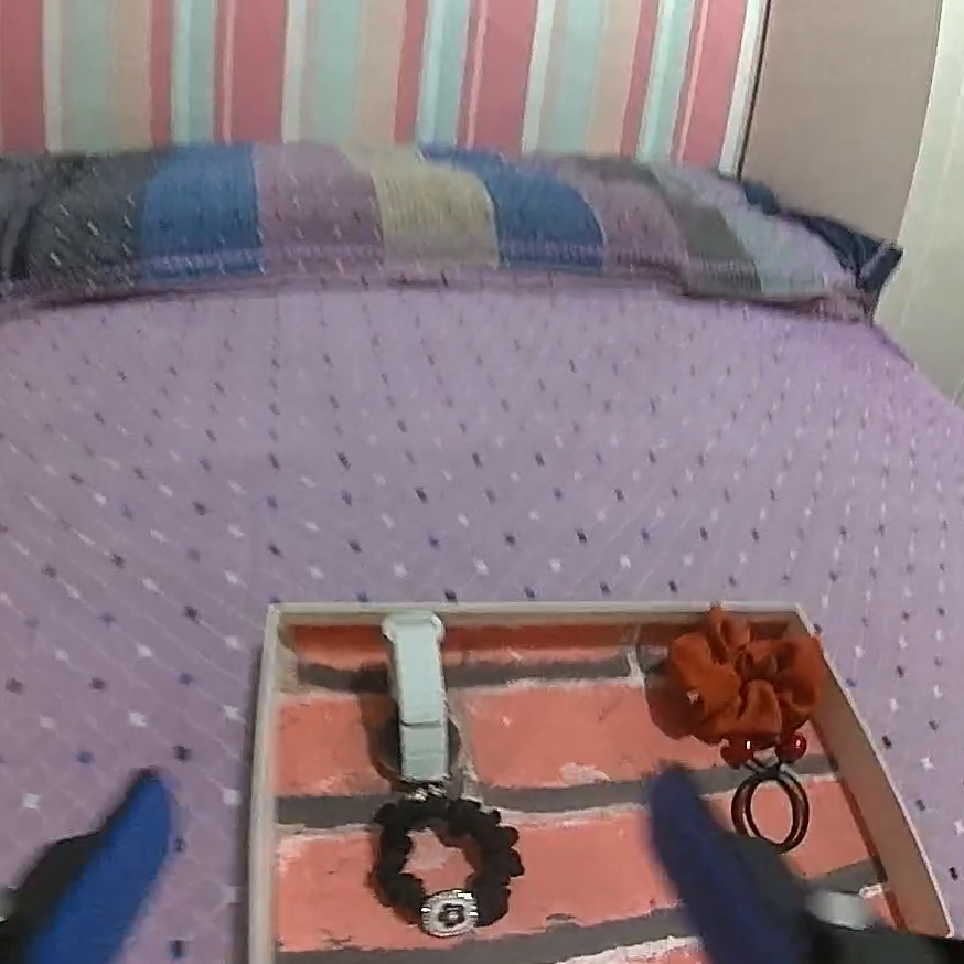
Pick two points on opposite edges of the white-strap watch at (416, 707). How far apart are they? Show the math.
Actual size ≈ 8.8 cm
Opposite edges: (412, 610), (420, 785)
Size in pixels = sqrt((420 - 412)^2 + (785 - 610)^2) = 175 px
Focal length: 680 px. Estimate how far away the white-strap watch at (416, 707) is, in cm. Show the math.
Depth = focal length * actual size / size in pixels = 680 * 8.8 / 175 = 34.2 cm
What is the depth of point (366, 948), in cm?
26.0
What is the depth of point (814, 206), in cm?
112.3
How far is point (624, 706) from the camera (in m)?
0.367
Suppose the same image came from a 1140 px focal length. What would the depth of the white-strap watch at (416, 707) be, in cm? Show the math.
Depth = focal length * actual size / size in pixels = 1140 * 8.8 / 175 = 57.3 cm
